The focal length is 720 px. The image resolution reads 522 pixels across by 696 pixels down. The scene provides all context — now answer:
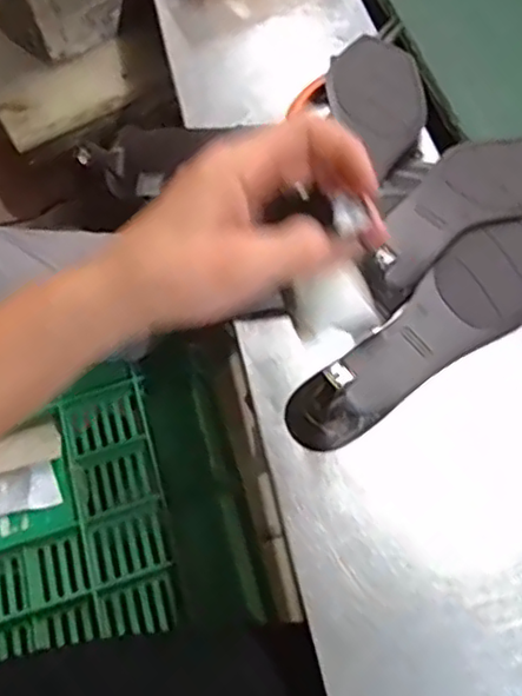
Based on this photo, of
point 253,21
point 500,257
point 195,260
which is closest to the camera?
point 195,260

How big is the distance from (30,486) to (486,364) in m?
0.44

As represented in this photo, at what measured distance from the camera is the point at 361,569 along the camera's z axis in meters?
0.43

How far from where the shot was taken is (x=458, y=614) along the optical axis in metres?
0.41

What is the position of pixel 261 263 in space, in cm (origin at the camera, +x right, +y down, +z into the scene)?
(0.0, -3.5, 29.8)

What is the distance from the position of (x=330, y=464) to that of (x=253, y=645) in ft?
0.47

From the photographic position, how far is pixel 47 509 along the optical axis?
68.8 cm

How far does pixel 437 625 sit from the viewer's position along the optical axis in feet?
1.34

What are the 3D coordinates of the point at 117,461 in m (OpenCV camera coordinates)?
(-0.139, 0.108, 0.709)

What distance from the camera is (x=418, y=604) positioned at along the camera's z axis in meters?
0.42

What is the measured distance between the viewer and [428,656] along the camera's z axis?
40.5 cm

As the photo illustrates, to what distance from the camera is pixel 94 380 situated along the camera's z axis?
28.78 inches

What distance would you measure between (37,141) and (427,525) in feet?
1.96

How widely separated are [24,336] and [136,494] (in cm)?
39.9

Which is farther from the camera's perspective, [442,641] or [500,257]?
[500,257]

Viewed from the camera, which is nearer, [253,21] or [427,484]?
[427,484]

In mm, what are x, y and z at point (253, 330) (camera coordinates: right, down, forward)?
(-5, -13, 510)

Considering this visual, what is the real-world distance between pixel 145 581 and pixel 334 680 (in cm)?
28.8

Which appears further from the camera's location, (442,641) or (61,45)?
(61,45)

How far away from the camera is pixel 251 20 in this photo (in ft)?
2.23

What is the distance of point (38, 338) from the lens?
0.33 metres

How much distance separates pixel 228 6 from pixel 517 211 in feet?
1.16

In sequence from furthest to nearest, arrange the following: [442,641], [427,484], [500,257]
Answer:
[500,257]
[427,484]
[442,641]
